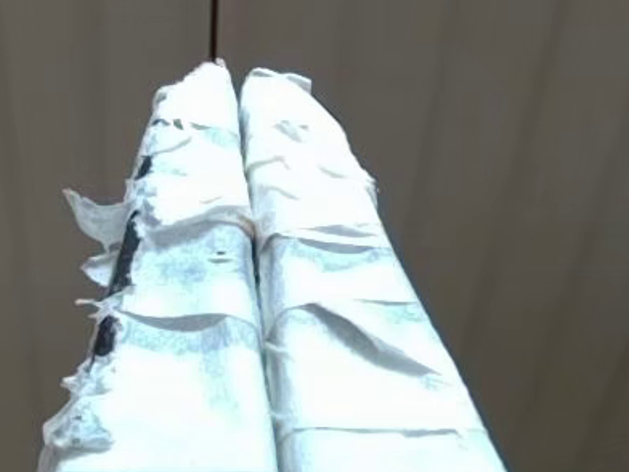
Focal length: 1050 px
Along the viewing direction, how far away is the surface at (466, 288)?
about 23.5 in
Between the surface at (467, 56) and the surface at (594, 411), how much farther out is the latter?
about 7.5 in
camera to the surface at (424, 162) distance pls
about 21.0 in
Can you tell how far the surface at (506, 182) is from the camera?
about 21.5 in
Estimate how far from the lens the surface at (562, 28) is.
about 19.1 in
